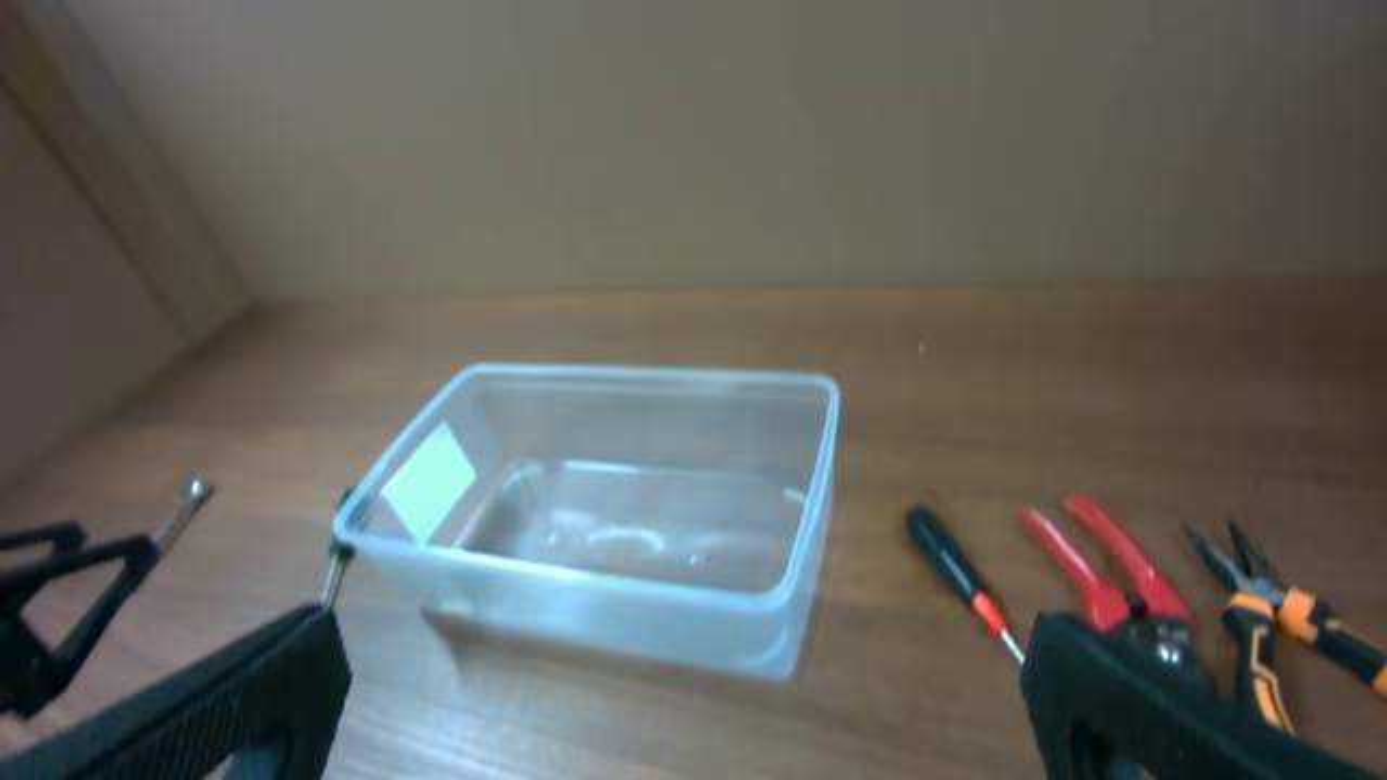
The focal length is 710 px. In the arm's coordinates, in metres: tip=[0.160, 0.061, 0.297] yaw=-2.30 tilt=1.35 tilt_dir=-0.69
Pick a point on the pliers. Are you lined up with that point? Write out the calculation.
Pliers: pixel (1268, 605)
Spot straight below the gripper: below the image
Gap right in the image ≈ 0.260 m
Gap up in the image ≈ 0.172 m
Image right, in the arm's axes = (cos(yaw), sin(yaw)) = (cos(-2.30), sin(-2.30)) = (-0.666, -0.746)
Image up, in the arm's axes = (-sin(yaw), cos(yaw)) = (0.746, -0.666)
Move = gap right · image right + gap up · image up = 0.260 · (-0.666, -0.746) + 0.172 · (0.746, -0.666) = (-0.045, -0.309) m
Goal = tip + move = (0.160, 0.061) + (-0.045, -0.309) = (0.115, -0.248) m
Distance to move = √((-0.045)² + (-0.309)²) = 0.312 m
Lined up (within 0.02 m)? 0.312 ≥ 0.02, so no
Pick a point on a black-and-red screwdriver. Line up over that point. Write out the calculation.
Black-and-red screwdriver: pixel (926, 529)
Spot straight below the gripper: below the image
Gap right in the image ≈ 0.101 m
Gap up in the image ≈ 0.254 m
Image right, in the arm's axes = (cos(yaw), sin(yaw)) = (cos(-2.30), sin(-2.30)) = (-0.666, -0.746)
Image up, in the arm's axes = (-sin(yaw), cos(yaw)) = (0.746, -0.666)
Move = gap right · image right + gap up · image up = 0.101 · (-0.666, -0.746) + 0.254 · (0.746, -0.666) = (0.122, -0.245) m
Goal = tip + move = (0.160, 0.061) + (0.122, -0.245) = (0.282, -0.184) m
Distance to move = √(0.122² + (-0.245)²) = 0.274 m
Lined up to begin with (within 0.02 m)? 0.274 ≥ 0.02, so no
